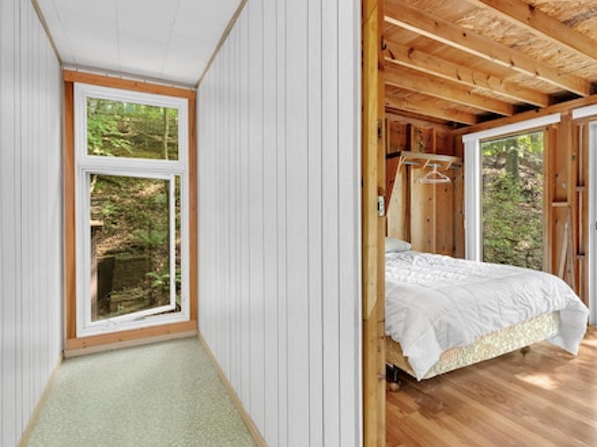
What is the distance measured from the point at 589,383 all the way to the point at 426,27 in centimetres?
279

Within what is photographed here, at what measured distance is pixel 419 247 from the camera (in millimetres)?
5029

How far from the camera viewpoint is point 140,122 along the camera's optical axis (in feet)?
11.6

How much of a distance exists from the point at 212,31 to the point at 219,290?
1889 mm

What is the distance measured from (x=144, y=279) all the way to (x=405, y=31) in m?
3.30

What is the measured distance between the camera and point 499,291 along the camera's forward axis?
252 cm

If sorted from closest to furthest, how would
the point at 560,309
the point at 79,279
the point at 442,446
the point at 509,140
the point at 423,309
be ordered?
the point at 442,446 → the point at 423,309 → the point at 560,309 → the point at 79,279 → the point at 509,140

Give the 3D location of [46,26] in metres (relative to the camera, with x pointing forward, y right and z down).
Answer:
(2.55, -1.71, -1.36)

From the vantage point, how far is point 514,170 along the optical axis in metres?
4.50

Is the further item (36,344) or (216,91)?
(216,91)

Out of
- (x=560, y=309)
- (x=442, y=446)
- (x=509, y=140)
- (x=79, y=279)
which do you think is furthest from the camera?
(x=509, y=140)

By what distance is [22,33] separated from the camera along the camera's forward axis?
2.06 m

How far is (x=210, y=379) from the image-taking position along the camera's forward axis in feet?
8.97

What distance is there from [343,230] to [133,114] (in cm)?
312

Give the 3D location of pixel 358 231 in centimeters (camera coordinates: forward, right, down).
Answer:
(110, 19, 3)

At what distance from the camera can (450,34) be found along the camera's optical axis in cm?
245

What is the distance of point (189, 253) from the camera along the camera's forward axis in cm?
369

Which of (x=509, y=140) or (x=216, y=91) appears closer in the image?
(x=216, y=91)

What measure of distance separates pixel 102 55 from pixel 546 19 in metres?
3.38

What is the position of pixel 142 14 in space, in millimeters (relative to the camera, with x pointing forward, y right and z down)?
(2326, -987, -1344)

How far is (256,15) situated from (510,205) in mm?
4205

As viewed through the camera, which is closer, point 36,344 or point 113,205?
point 36,344

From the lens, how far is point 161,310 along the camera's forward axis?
3.72m
